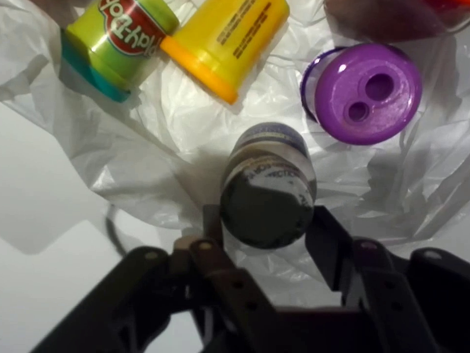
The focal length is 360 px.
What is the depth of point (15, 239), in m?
0.295
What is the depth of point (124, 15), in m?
0.179
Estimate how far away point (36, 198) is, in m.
0.279
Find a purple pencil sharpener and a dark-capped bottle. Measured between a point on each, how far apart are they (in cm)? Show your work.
Purple pencil sharpener: at (363, 93), depth ~ 15.8 cm
Dark-capped bottle: at (269, 189), depth ~ 14.4 cm
Difference in the image plane ~ 6.1 cm
Depth difference = 15.8 - 14.4 = 1.4 cm
Distance = sqrt(difference in the image plane**2 + depth difference**2) = sqrt(6.1**2 + 1.4**2) = 6.3 cm
